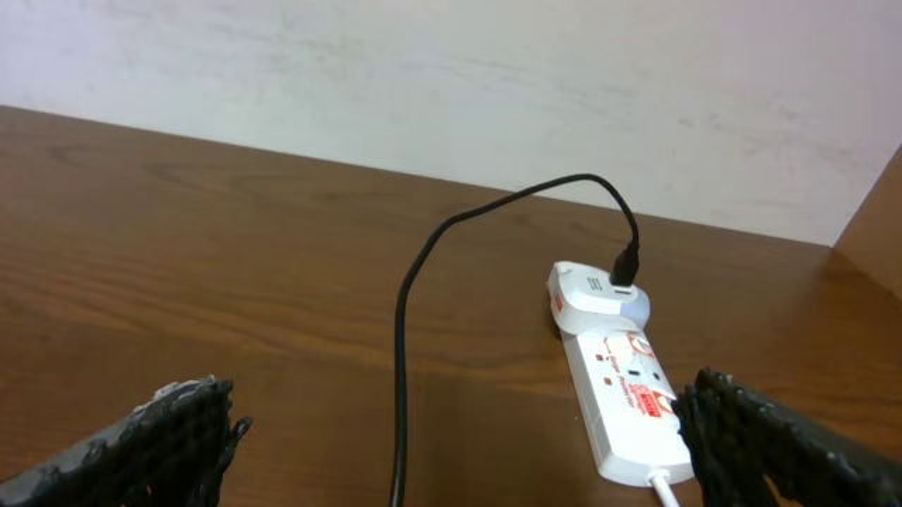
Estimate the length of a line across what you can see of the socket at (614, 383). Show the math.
Physical span ≈ 6.6 cm
Edges: (577, 395), (662, 370)
Span in pixels = sqrt((662 - 577)^2 + (395 - 370)^2) = 89 px
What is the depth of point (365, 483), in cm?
24.2
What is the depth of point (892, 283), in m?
0.566
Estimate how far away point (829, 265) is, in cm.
59.9
